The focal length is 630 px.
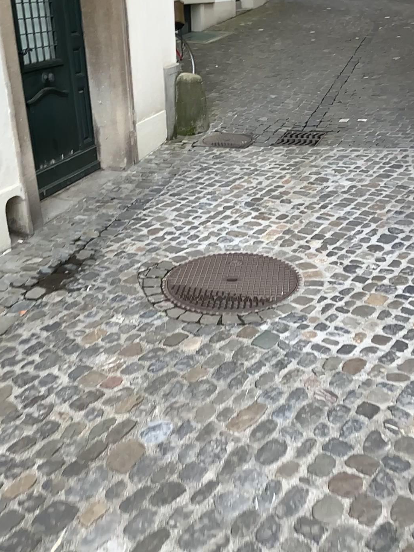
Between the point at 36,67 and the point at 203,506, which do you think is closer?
the point at 203,506

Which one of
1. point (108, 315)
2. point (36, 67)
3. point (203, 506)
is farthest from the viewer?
point (36, 67)

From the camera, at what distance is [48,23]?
4.49 meters

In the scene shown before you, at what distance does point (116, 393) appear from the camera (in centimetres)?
245

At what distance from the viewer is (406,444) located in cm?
209

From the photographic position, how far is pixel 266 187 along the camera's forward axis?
4678 millimetres

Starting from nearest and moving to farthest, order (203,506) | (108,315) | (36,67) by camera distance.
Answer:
(203,506), (108,315), (36,67)

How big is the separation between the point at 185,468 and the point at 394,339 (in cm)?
114

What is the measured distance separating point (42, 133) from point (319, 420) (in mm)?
3209

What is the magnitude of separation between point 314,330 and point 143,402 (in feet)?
2.81

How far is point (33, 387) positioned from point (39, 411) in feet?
0.56

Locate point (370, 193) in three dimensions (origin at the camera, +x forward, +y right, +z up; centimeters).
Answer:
(442, 114, 58)

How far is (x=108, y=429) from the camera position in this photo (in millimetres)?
2253

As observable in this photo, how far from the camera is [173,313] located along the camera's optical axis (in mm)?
3038

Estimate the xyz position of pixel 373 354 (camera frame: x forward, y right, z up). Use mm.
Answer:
(2599, 688, -324)

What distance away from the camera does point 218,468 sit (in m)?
2.04

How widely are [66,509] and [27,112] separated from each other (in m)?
3.23

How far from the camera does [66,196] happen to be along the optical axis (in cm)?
466

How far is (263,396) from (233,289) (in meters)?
0.91

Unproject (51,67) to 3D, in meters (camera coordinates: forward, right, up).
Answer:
(4.59, -1.11, 1.49)

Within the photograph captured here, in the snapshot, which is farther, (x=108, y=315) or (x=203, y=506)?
(x=108, y=315)

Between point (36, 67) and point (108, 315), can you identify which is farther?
point (36, 67)

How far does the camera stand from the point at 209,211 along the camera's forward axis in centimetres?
428
